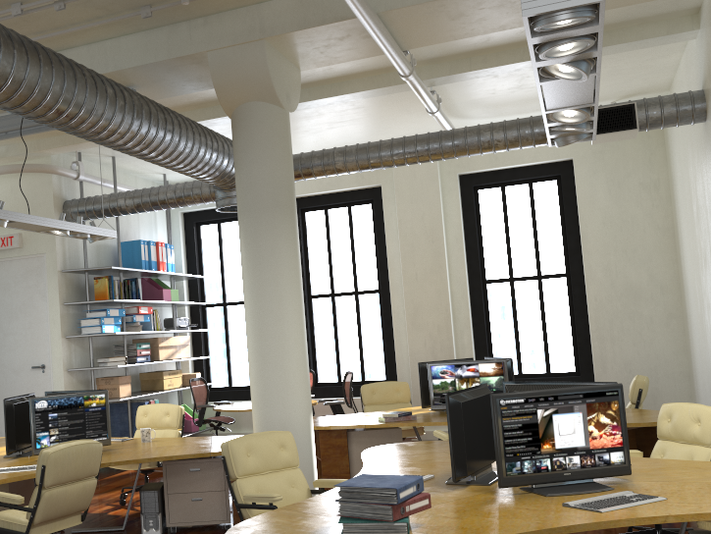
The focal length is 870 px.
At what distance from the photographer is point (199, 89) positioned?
8418mm

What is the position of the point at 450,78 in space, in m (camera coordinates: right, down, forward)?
(0.97, -2.00, 9.67)

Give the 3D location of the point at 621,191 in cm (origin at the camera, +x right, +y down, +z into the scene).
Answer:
(362, -104, 1324)

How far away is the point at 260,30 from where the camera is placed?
7220 mm

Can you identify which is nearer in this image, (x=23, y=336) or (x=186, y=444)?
(x=186, y=444)

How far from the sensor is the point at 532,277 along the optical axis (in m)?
13.8

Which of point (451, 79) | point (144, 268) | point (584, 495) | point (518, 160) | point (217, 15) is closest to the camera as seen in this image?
point (584, 495)

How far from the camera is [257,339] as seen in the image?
7397 mm

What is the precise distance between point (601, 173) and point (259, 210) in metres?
7.27

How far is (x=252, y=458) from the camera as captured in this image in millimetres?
5914

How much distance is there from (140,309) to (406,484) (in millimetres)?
8683

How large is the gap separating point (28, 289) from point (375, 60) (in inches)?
221

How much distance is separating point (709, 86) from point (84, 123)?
5783 millimetres

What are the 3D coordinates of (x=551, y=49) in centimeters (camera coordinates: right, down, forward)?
(84, -96, 415)

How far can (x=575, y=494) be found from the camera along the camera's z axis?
16.2 feet

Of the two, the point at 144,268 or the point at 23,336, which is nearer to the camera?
the point at 23,336

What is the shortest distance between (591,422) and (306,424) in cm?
284

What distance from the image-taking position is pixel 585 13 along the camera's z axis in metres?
3.73

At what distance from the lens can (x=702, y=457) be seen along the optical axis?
21.1 feet

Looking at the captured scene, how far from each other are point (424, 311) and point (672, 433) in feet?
22.5

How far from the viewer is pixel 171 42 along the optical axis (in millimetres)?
7408

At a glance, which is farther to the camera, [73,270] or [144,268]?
[144,268]

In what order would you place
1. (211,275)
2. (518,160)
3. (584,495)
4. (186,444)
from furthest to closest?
(211,275), (518,160), (186,444), (584,495)
